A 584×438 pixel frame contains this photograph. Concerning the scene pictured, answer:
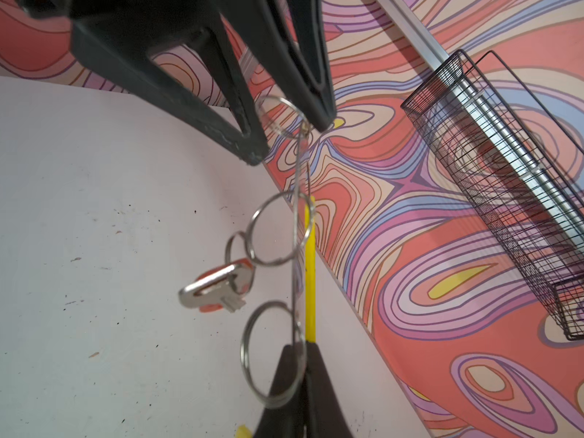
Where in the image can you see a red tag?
(211, 308)

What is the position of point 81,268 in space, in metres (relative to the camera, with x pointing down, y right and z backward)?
(0.063, -0.289, -0.342)

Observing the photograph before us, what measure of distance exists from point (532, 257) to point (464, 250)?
0.345 feet

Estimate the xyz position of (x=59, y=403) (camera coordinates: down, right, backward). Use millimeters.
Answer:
(188, -252, -271)

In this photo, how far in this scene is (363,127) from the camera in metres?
0.59

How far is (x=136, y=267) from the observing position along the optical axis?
38.5 centimetres

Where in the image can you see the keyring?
[295,177]

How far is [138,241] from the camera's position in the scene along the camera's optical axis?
1.333 ft

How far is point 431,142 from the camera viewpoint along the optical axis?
511mm

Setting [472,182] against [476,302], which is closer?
[472,182]

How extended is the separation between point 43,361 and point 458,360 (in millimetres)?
737

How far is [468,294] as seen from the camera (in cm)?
52.7

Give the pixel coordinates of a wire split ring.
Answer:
(273, 353)

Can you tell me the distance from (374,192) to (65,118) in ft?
2.07

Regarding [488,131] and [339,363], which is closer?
[488,131]

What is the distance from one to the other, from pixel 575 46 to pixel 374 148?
13.19 inches

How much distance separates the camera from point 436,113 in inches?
19.30

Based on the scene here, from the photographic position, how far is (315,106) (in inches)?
3.52

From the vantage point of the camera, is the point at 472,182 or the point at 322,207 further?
the point at 322,207

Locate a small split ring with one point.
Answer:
(281, 117)

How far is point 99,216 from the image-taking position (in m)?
0.39
